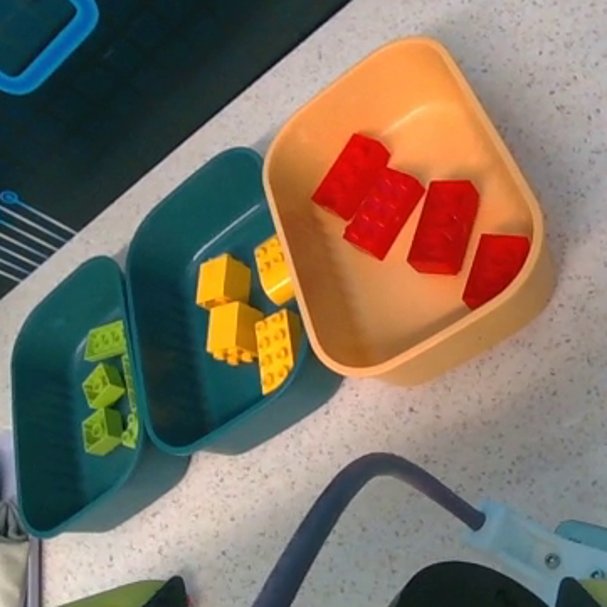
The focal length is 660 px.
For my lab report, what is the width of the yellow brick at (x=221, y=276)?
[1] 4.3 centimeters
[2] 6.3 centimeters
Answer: 1
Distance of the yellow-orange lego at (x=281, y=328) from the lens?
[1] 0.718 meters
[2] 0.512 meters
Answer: 2
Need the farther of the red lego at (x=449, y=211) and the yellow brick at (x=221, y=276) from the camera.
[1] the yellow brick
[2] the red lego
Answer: 1
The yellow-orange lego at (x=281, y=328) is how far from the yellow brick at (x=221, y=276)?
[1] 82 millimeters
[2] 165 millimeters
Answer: 1
